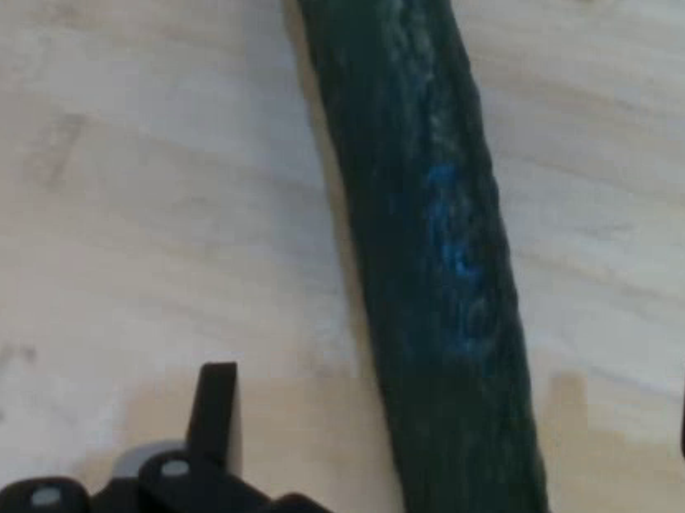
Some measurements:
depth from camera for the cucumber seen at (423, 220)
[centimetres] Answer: 25.7 cm.
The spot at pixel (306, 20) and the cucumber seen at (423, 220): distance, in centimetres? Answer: 7.3 cm.
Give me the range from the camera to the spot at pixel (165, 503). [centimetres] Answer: 12.1 cm.
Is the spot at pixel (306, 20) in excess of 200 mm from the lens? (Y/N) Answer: Y.
